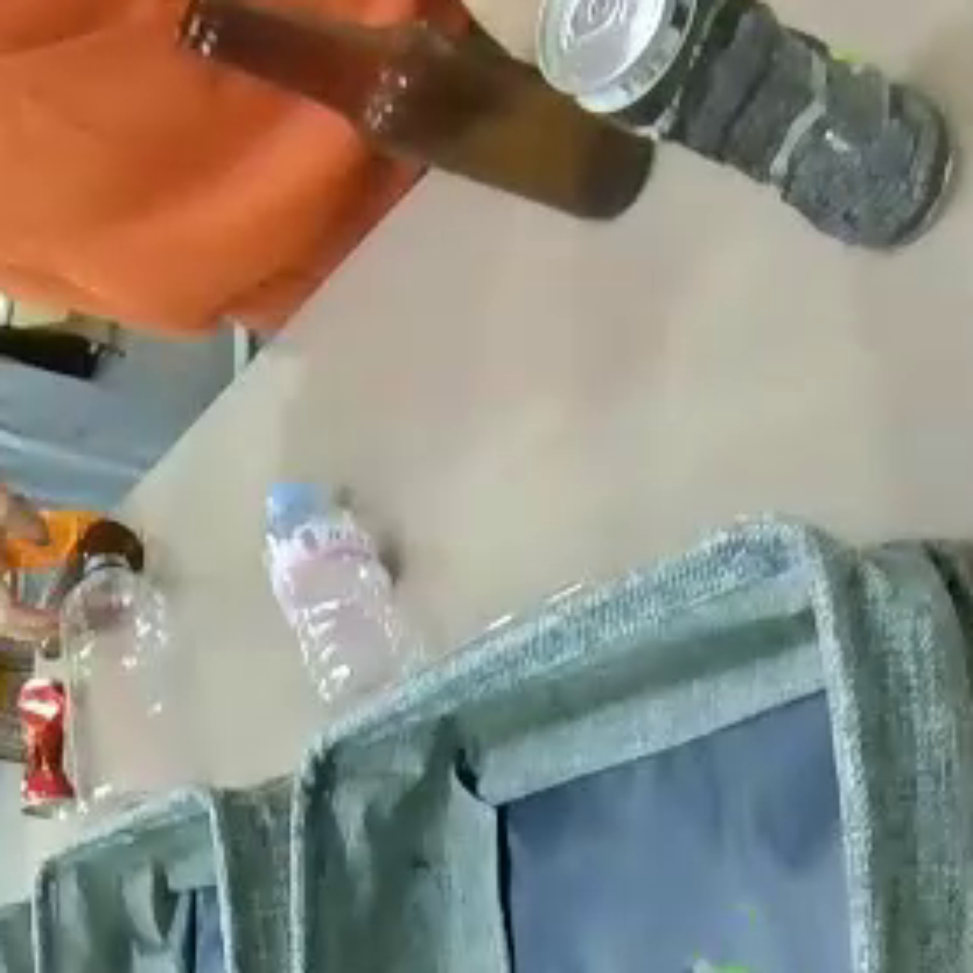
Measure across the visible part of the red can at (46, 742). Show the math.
True size ≈ 12.3 cm
Edges: (44, 676), (49, 809)
Size in the image = √((49 - 44)² + (809 - 676)²) = 133 px
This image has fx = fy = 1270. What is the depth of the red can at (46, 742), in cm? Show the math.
Depth = focal length · true size / size in the image = 1270 · 12.3 / 133 = 117.5 cm
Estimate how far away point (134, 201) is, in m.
0.725
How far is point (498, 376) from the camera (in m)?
0.572
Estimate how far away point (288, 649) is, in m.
0.744
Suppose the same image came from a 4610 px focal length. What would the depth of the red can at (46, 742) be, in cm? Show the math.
Depth = focal length · true size / size in the image = 4610 · 12.3 / 133 = 426.3 cm
